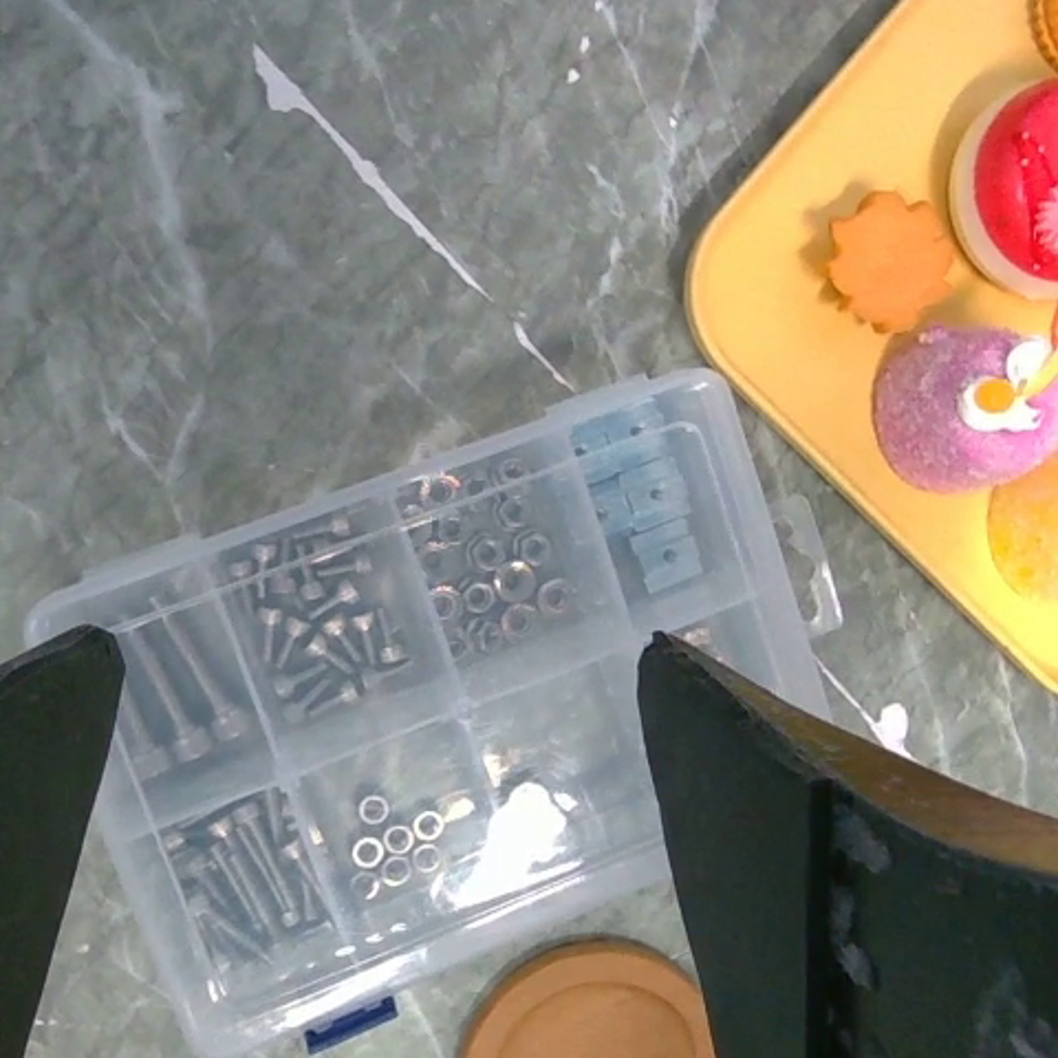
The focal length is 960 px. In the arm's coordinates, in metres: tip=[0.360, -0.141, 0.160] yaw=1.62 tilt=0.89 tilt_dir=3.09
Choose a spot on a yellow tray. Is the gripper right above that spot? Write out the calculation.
Yellow tray: at (948, 56)
Where the gripper would land: (338, 599)
Offset right in the image ≈ 0.202 m
Offset up in the image ≈ 0.178 m
Image right, in the arm's axes = (cos(yaw), sin(yaw)) = (cos(1.62), sin(1.62)) = (-0.049, 0.999)
Image up, in the arm's axes = (-sin(yaw), cos(yaw)) = (-0.999, -0.049)
Move = offset right × image right + offset up × image up = 0.202 × (-0.049, 0.999) + 0.178 × (-0.999, -0.049) = (-0.188, 0.193) m
Goal = tip + move = (0.360, -0.141) + (-0.188, 0.193) = (0.172, 0.052) m
Distance to move = √((-0.188)² + 0.193²) = 0.269 m
Lined up (within 0.02 m)? 0.269 ≥ 0.02, so no
